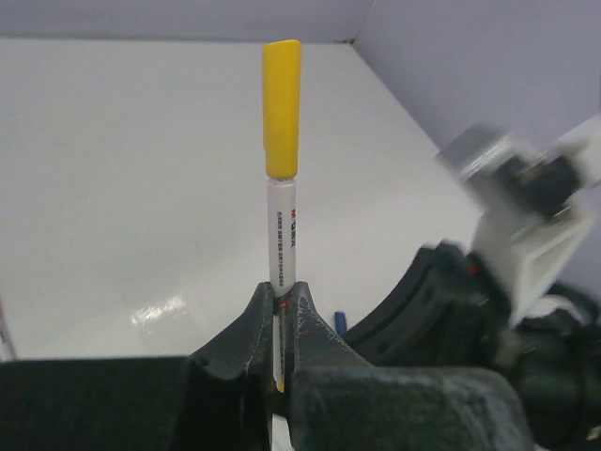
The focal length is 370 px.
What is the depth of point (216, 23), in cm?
58.6
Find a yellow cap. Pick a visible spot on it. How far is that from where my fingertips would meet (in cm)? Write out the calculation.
Where the fingertips would meet: at (285, 290), depth ~ 14.8 cm
Yellow cap: at (280, 55), depth ~ 10.7 cm
Forward = object depth - fingertip depth = 10.7 - 14.8 = -4.1 cm
Right of the fingertips ~ 0.1 cm
Down from the fingertips ~ -7.6 cm
Distance = sqrt(forward**2 + right**2 + down**2) = sqrt((-4.1)**2 + 0.1**2 + (-7.6)**2) = 8.6 cm
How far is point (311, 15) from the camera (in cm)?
67.7
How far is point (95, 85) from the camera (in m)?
0.434
